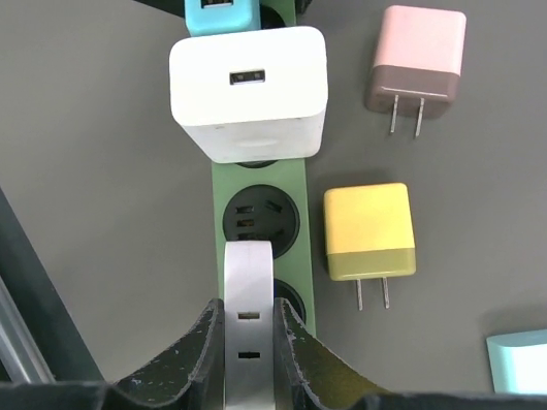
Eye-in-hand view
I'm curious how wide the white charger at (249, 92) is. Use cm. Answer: 5.4 cm, roughly.
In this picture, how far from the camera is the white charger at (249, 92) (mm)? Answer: It's 138 mm away.
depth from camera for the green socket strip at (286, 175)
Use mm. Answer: I'd say 183 mm.
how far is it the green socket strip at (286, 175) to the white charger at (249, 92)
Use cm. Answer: About 5.2 cm, straight-line.
